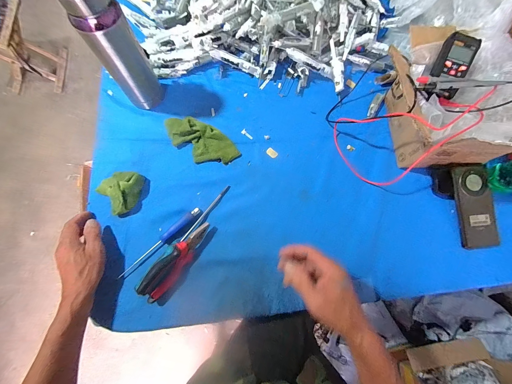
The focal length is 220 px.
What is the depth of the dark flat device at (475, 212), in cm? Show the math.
Opposite edges: (467, 165), (480, 249)
Physical size across the view: about 17.1 cm
Size in pixels = sqrt((480 - 467)^2 + (249 - 165)^2) = 85 px
Distance = focal length * physical size / size in pixels = 220 * 17.1 / 85 = 44.3 cm
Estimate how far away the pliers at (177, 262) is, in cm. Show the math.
Opposite edges: (207, 222), (146, 295)
Physical size across the view: about 17.6 cm
Size in pixels = sqrt((207 - 146)^2 + (295 - 222)^2) = 95 px
Distance = focal length * physical size / size in pixels = 220 * 17.6 / 95 = 40.8 cm
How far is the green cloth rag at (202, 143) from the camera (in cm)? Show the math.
Opposite edges: (169, 118), (227, 164)
Physical size across the view: about 16.4 cm
Size in pixels = sqrt((227 - 169)^2 + (164 - 118)^2) = 74 px
Distance = focal length * physical size / size in pixels = 220 * 16.4 / 74 = 48.8 cm
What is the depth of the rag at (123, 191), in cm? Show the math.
Opposite edges: (110, 203), (145, 177)
Physical size across the view: about 8.7 cm
Size in pixels = sqrt((145 - 110)^2 + (203 - 177)^2) = 44 px
Distance = focal length * physical size / size in pixels = 220 * 8.7 / 44 = 43.5 cm
